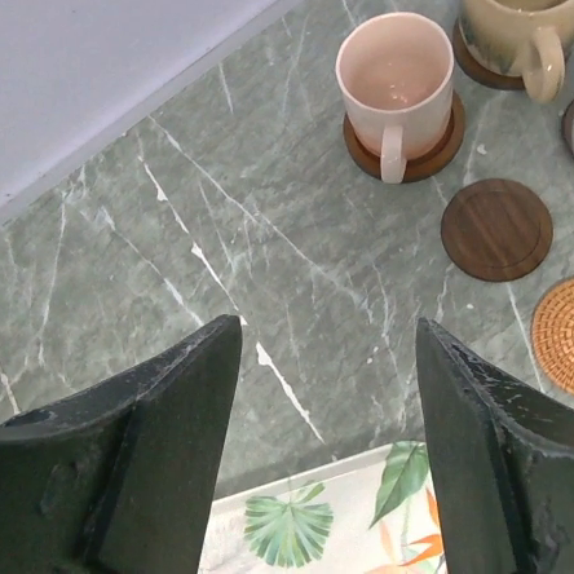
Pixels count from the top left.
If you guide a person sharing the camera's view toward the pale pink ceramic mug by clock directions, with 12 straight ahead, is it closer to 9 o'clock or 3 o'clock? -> 3 o'clock
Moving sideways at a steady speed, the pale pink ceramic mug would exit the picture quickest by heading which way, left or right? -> right
